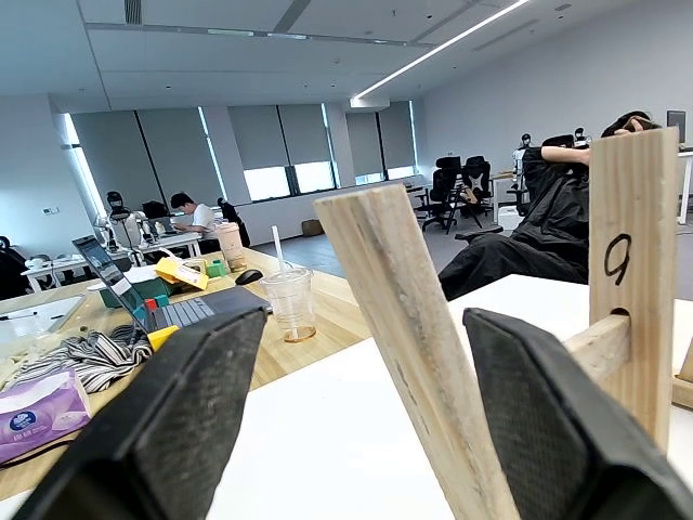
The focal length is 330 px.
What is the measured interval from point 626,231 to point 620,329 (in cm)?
4.0

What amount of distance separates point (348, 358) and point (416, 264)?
352mm

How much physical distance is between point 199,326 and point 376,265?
0.164 ft

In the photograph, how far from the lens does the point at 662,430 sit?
14.4 cm

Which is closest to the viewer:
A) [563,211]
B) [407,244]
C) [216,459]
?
[216,459]

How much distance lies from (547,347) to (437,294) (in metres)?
0.038

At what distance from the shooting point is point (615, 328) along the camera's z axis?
132 mm

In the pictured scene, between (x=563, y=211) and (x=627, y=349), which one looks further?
(x=563, y=211)

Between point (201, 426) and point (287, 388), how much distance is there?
0.342 m

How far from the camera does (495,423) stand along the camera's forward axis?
0.080m

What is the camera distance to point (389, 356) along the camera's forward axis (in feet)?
0.381

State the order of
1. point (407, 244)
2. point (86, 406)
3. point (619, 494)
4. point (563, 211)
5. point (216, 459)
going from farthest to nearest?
point (563, 211), point (86, 406), point (407, 244), point (216, 459), point (619, 494)

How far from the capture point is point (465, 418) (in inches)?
4.25

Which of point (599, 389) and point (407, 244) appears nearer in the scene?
point (599, 389)

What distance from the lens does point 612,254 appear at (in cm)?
13.8

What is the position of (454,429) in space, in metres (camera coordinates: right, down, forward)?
(0.033, 0.049, 0.110)

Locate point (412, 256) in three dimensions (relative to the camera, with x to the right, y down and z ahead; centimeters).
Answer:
(1.7, -0.8, 9.6)

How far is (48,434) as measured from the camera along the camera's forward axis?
390mm

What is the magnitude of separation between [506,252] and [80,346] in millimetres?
1009

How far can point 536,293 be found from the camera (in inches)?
21.36

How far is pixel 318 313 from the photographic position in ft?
2.056

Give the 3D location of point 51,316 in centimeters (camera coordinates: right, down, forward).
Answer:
(-75.7, 8.2, 81.3)

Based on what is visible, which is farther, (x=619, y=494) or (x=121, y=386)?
(x=121, y=386)
